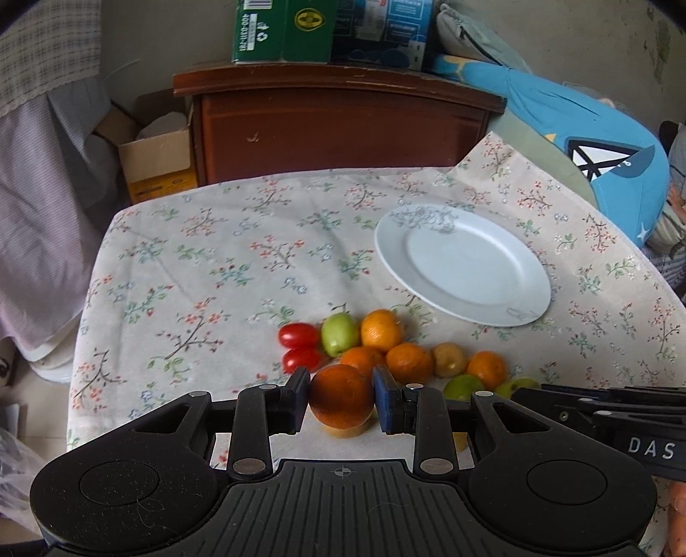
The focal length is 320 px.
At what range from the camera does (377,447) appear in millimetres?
185

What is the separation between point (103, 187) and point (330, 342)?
0.470 metres

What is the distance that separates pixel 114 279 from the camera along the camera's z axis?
25.7 centimetres

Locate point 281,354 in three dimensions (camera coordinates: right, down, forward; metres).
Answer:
(-0.046, 0.042, 0.230)

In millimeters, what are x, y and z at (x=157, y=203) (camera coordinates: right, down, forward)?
(-239, -119, 347)

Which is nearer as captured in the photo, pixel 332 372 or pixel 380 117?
pixel 332 372

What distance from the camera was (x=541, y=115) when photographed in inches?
14.05

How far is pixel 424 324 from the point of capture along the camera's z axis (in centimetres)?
26.7

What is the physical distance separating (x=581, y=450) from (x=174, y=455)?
9.4 cm

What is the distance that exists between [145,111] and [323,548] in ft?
2.759

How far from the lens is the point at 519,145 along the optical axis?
0.416m

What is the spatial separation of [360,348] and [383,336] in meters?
0.021

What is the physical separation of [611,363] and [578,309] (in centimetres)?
8.1

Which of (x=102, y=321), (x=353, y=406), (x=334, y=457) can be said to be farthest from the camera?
(x=102, y=321)

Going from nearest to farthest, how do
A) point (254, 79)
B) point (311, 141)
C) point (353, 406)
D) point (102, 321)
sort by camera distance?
1. point (353, 406)
2. point (102, 321)
3. point (254, 79)
4. point (311, 141)

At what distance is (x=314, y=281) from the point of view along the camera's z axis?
0.286 meters

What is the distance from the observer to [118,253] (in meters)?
0.283

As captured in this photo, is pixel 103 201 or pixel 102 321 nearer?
pixel 102 321

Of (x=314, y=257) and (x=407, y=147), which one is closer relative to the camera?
(x=314, y=257)

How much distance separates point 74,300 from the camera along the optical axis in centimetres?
40.5

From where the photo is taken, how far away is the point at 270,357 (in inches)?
8.92

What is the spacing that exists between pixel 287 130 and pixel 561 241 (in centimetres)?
40.7

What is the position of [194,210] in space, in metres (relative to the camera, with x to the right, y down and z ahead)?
(-0.184, -0.106, 0.353)
